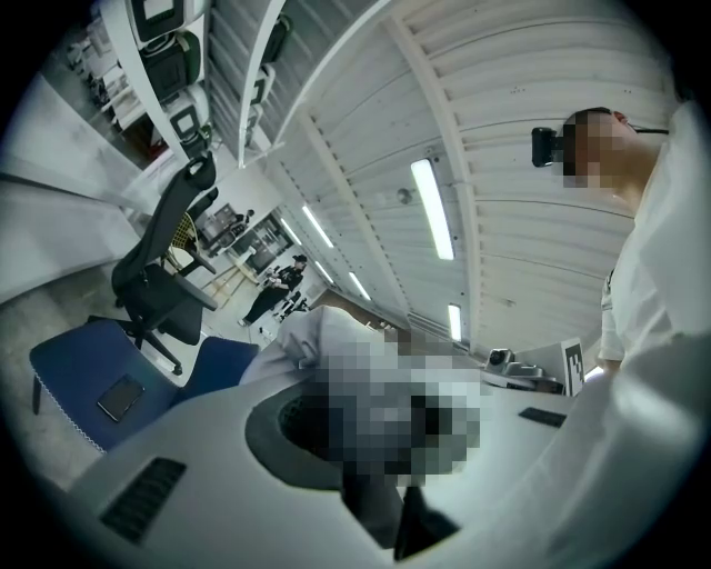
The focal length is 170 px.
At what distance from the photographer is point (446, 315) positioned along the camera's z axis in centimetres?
352.7

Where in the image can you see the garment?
[322,335]

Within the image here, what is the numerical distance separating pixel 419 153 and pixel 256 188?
447.5cm

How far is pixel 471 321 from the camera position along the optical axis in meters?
2.70

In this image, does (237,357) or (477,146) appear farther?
(477,146)

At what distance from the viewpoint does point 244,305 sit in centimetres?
315.3

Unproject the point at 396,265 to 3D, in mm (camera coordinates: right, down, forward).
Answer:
(832, -382, 3602)

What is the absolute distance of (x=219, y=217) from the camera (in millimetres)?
3655

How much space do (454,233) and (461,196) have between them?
667 millimetres

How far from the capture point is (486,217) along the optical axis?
1.53 metres

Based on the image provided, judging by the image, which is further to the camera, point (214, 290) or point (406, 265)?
point (406, 265)

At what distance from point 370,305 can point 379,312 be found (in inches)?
14.99

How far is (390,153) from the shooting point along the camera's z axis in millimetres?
1770

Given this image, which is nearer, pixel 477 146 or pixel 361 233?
pixel 477 146

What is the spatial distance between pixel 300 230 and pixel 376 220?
2.97 metres

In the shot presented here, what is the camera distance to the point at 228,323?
1964 mm

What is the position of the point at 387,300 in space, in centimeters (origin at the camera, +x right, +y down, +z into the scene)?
(91.8, 57.0, 520.7)

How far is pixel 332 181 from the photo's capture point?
2.72 meters
